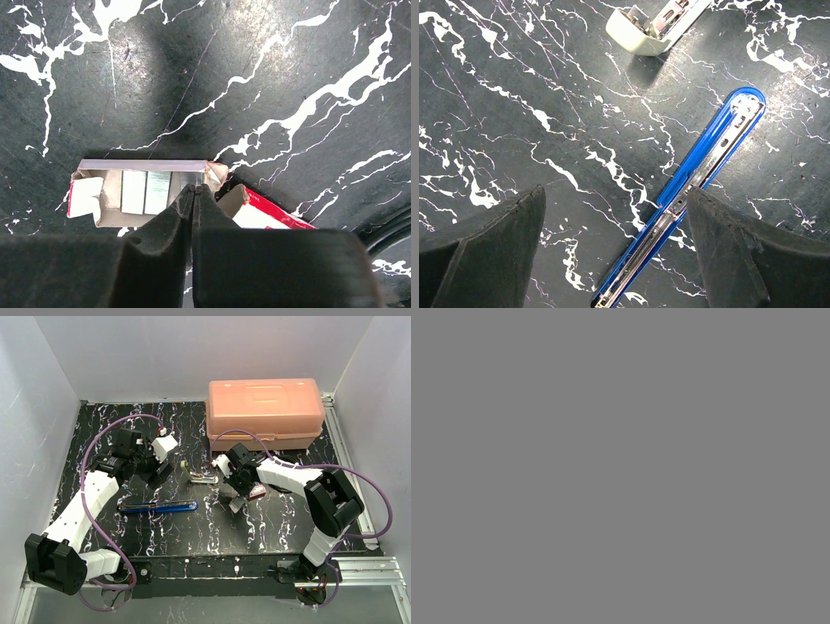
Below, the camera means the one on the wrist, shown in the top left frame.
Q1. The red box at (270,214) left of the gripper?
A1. No.

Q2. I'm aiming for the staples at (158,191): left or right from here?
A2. Left.

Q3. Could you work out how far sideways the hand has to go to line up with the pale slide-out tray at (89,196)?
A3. Left by 5.8 centimeters.

